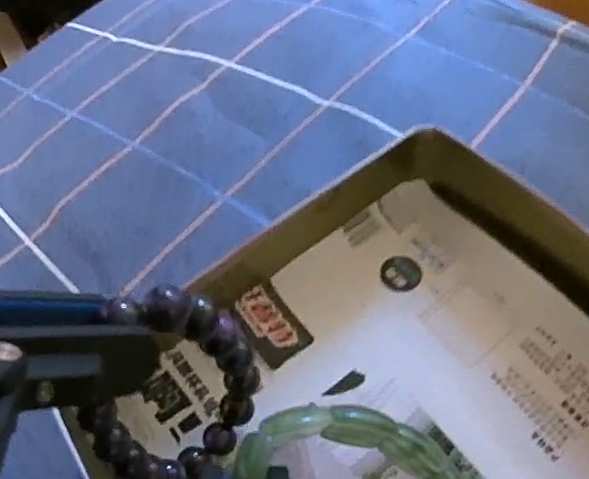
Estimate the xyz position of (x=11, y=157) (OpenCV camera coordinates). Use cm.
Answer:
(-21.2, -7.2, 35.9)

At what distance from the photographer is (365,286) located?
23.4 cm

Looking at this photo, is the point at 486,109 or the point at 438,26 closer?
the point at 486,109

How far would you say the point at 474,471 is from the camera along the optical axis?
17.6cm

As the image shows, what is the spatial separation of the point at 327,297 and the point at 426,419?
70 millimetres

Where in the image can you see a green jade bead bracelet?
(388, 440)

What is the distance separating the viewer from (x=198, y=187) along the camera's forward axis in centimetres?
29.2

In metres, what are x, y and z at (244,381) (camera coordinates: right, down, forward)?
(-0.016, 0.046, 0.167)

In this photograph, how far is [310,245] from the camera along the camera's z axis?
23.6 centimetres

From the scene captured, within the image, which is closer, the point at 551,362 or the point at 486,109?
the point at 551,362

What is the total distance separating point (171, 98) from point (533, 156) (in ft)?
0.779

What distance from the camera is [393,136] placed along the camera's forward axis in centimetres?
29.2

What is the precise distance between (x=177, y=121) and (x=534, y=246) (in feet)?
0.754

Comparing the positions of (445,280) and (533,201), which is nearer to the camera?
(533,201)

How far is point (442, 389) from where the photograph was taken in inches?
7.85

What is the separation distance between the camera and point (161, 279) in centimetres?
25.7

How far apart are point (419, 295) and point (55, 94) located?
1.123ft

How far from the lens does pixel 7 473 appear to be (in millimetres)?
201
